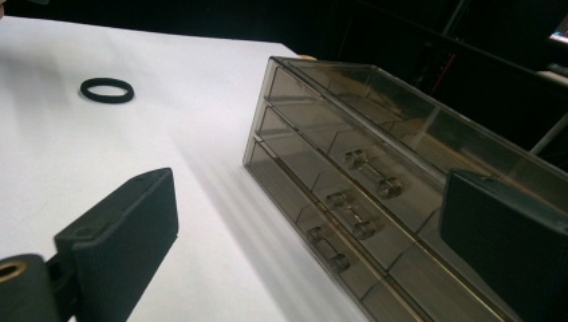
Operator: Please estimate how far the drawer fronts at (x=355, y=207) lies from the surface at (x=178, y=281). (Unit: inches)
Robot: ~4.5 in
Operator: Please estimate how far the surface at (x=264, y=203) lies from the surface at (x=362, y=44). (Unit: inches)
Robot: ~60.6 in
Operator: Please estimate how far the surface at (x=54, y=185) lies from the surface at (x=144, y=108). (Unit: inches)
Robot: ~5.1 in
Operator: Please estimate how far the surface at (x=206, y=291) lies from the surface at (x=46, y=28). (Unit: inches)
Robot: ~17.2 in
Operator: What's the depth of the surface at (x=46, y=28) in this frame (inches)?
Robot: Roughly 15.4 in.
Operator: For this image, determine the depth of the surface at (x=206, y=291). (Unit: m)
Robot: It's 0.171 m away.
